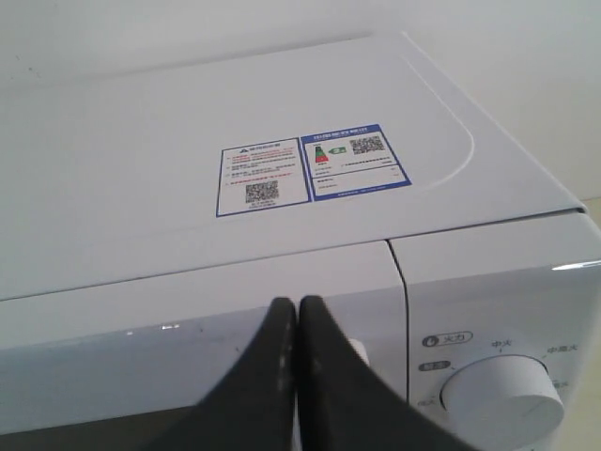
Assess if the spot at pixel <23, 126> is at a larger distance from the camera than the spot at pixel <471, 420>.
yes

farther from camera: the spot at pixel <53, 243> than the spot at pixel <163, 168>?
no

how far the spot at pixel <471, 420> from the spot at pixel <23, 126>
350 millimeters

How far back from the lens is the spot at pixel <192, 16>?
419 millimeters

